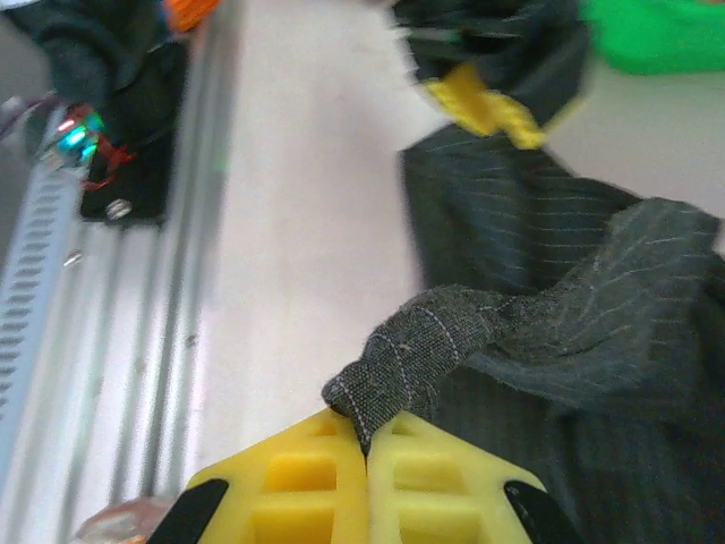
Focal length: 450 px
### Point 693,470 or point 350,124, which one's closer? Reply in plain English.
Point 693,470 sits closer.

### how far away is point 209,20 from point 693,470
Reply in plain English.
It's about 22.0 inches.

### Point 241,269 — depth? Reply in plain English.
Point 241,269 sits about 13.7 inches away.

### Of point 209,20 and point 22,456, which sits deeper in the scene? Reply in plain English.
I'd go with point 209,20.

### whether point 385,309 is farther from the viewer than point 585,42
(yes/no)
Yes

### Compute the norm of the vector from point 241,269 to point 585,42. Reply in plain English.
They're about 10.5 inches apart.

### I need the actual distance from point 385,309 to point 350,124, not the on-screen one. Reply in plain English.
~7.0 inches

